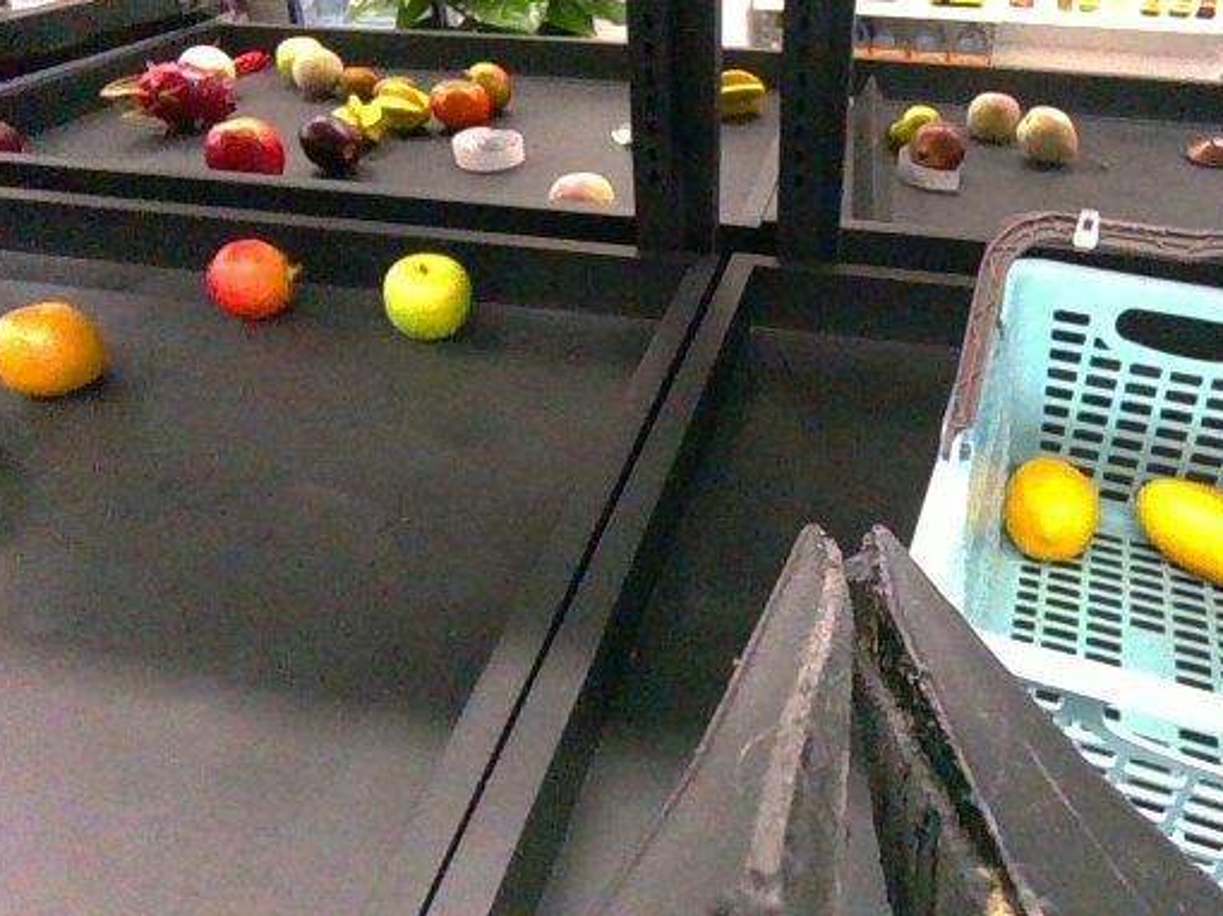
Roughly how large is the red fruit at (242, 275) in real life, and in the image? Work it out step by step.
Real size ≈ 8.3 cm
Edges: (212, 260), (291, 299)
Size in pixels = √((291 - 212)² + (299 - 260)²) = 88 px
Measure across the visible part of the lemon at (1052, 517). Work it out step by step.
Real size ≈ 7.1 cm
Edges: (1052, 459), (1052, 559)
Size in pixels = 559 - 459 = 100 px
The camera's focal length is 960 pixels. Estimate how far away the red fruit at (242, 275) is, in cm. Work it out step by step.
Depth = focal length · real size / size in pixels = 960 · 8.3 / 88 = 90.5 cm
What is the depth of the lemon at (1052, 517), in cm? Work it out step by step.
Depth = focal length · real size / size in pixels = 960 · 7.1 / 100 = 68.2 cm
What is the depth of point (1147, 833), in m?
0.06
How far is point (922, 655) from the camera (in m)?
0.08
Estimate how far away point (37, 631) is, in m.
0.62
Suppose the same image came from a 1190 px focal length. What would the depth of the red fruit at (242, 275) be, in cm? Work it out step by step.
Depth = focal length · real size / size in pixels = 1190 · 8.3 / 88 = 112.2 cm
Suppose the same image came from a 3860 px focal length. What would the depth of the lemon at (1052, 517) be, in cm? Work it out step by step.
Depth = focal length · real size / size in pixels = 3860 · 7.1 / 100 = 274.1 cm
